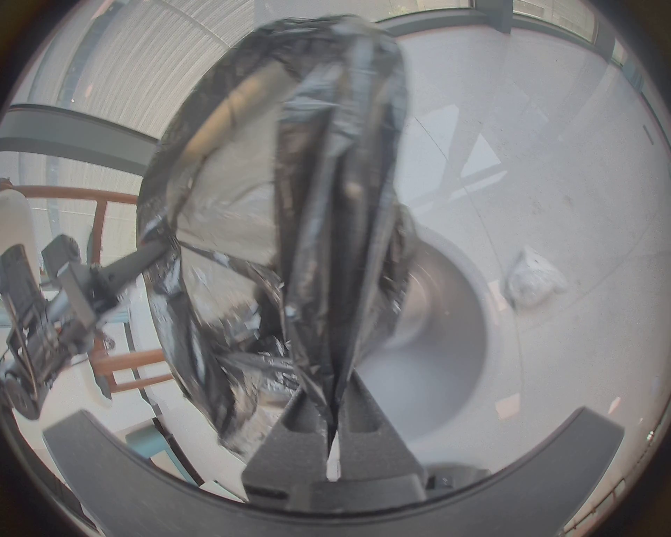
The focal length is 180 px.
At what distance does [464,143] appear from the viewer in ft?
0.96

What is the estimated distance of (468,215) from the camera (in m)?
0.30

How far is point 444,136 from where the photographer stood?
30.8 cm

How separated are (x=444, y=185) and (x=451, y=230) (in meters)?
0.09

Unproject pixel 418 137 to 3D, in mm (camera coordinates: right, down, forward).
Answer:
(191, -297, 329)

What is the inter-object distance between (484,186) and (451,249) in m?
0.16

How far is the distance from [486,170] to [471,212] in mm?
107

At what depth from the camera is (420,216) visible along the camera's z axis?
0.34 m

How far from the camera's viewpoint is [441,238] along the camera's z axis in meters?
0.32

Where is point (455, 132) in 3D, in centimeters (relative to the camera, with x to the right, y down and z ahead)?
(27.2, -30.7, 29.7)

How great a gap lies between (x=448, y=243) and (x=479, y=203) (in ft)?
0.35

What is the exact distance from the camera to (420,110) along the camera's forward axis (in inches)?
12.66

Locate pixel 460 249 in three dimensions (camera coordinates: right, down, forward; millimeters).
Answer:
(244, -39, 305)

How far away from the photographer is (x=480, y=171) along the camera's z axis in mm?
284

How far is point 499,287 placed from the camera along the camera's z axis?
10.75 inches

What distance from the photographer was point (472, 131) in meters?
0.28
